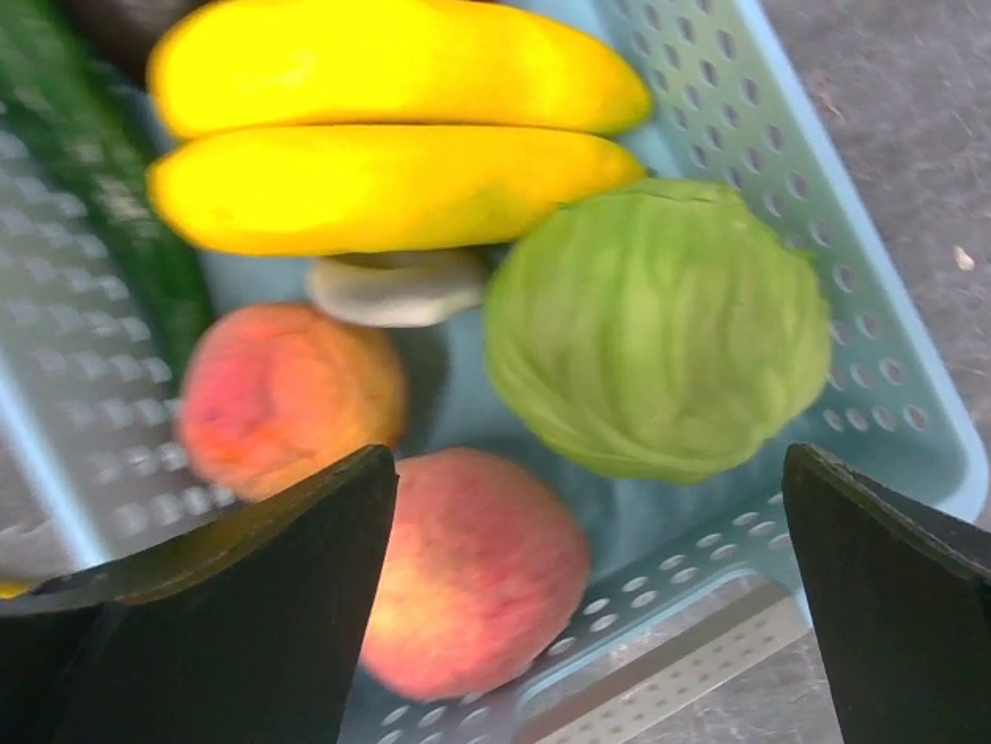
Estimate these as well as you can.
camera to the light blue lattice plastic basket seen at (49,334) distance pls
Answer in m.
0.17 meters
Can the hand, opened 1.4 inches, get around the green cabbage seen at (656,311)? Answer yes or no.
no
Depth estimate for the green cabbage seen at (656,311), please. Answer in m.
0.17 meters
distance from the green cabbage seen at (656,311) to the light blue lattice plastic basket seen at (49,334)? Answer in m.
0.16 meters
